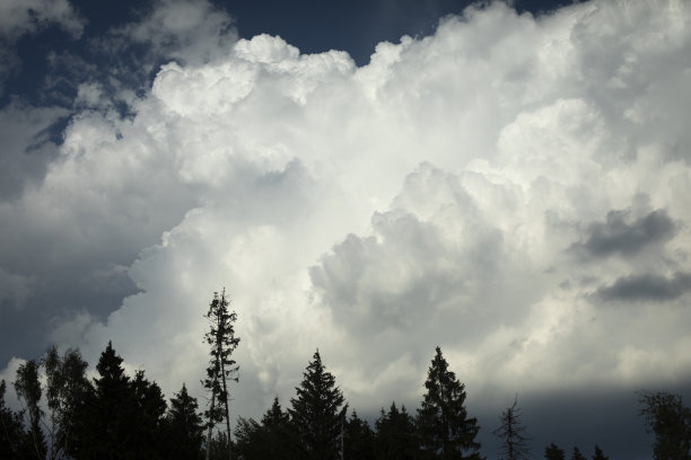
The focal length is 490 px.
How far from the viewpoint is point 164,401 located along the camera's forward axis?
47.9 metres

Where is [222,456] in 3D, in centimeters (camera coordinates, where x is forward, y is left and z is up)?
(6238, 1545, -2856)

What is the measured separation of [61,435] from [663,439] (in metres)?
60.3

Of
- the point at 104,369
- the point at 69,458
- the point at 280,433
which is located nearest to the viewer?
the point at 104,369

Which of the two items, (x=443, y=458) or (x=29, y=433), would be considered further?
(x=29, y=433)

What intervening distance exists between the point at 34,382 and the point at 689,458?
6411 cm

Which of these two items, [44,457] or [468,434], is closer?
[468,434]

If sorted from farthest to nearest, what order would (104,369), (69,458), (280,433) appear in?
(280,433) > (69,458) > (104,369)

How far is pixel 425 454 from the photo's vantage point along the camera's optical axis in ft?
141

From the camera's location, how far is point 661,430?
5019 centimetres

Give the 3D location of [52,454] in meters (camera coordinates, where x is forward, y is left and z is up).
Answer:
(47.25, 28.00, -21.52)

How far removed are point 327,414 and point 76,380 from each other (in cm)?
2634

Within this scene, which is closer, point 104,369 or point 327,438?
point 104,369

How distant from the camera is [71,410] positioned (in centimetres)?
5025

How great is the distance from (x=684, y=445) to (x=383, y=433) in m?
30.2

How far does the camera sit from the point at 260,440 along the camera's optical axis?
2415 inches

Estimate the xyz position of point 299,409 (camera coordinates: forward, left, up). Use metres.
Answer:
(52.53, 4.86, -19.13)

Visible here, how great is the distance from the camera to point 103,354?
40.1 meters

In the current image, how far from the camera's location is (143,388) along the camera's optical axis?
1849 inches

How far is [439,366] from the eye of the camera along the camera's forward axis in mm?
45156

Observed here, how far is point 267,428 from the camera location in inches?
2672

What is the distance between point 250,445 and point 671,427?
1848 inches

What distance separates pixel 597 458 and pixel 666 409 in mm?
12390
